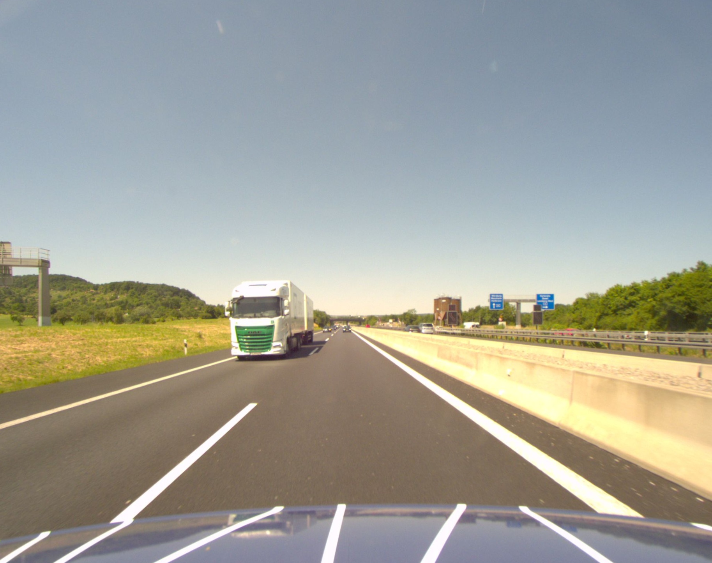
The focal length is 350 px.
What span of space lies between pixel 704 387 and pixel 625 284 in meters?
94.2

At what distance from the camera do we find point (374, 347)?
78.1 feet

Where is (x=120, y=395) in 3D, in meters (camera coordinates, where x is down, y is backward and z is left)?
(2.96, -8.68, 6.16)

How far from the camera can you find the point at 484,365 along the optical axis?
781 centimetres

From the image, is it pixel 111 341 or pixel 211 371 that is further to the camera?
pixel 111 341

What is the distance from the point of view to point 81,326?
28.4 m

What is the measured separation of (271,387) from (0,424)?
545 centimetres

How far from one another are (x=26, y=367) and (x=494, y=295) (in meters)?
78.2

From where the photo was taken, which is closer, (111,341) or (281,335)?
(281,335)

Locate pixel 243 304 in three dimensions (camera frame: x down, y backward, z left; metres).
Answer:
(1.10, -16.36, 5.31)

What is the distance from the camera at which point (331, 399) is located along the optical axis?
765 centimetres

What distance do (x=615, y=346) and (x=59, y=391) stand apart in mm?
33441

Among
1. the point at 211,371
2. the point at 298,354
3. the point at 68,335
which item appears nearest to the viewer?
the point at 211,371

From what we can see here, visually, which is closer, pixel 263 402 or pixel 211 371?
pixel 263 402

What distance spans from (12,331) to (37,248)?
51.1ft

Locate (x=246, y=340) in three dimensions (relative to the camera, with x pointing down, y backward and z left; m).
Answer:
(2.73, -15.90, 5.08)

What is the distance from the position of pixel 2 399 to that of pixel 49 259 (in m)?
30.7

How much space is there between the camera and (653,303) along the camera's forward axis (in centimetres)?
6270

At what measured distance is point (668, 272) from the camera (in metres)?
61.7

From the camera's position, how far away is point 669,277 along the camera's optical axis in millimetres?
61290

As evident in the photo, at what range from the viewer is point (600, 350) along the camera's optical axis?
2376 centimetres

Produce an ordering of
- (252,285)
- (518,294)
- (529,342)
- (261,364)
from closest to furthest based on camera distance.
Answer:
1. (261,364)
2. (252,285)
3. (529,342)
4. (518,294)

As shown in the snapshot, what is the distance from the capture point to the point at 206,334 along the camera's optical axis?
38.7 m
